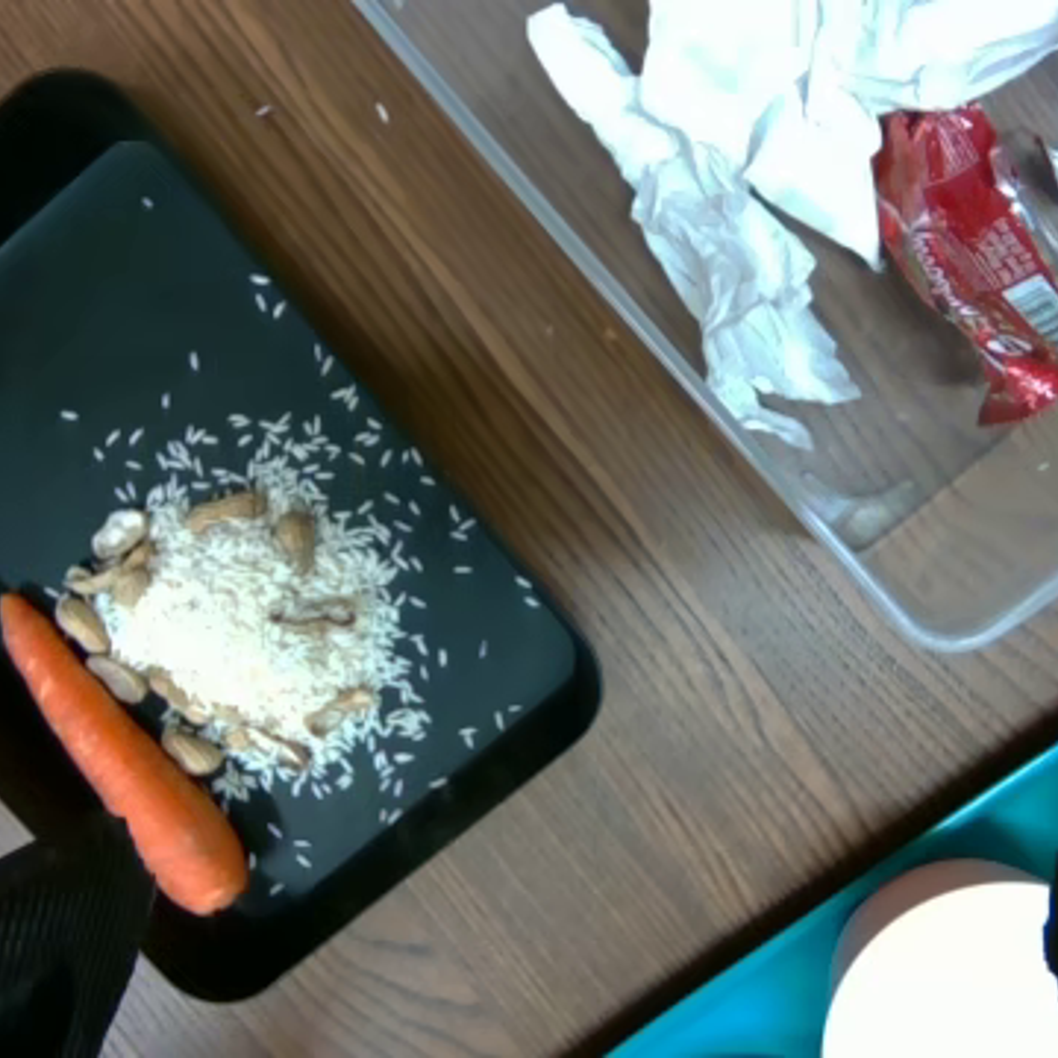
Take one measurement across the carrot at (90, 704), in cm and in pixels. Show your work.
Actual span ~ 13.2 cm
Endpoints: (15, 594), (228, 904)
Span in pixels = sqrt((228 - 15)**2 + (904 - 594)**2) = 376 px
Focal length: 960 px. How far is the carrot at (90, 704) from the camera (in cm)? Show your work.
Depth = focal length * actual span / span in pixels = 960 * 13.2 / 376 = 33.7 cm
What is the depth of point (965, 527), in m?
0.342
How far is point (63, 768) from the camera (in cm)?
33.3
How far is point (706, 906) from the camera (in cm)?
35.8
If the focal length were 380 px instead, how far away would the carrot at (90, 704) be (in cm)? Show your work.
Depth = focal length * actual span / span in pixels = 380 * 13.2 / 376 = 13.3 cm
